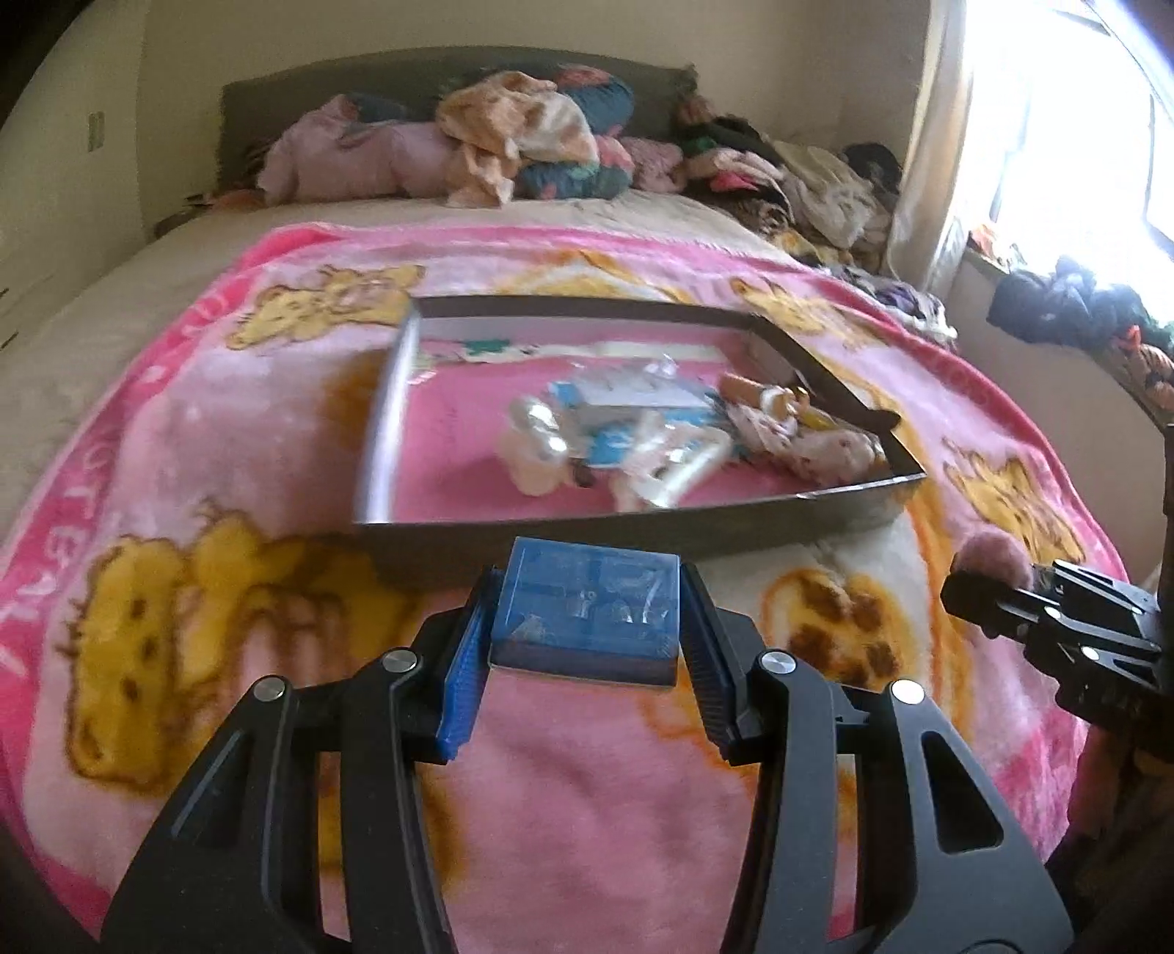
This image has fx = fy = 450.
The small translucent blue box measures 1.6 in across.
In the comparison between the small translucent blue box and the shallow grey-rimmed tray, the closer to the camera is the small translucent blue box.
Measured in 3D, the distance from the shallow grey-rimmed tray at (x=413, y=555) to the small translucent blue box at (x=580, y=610) is 3.4 in.
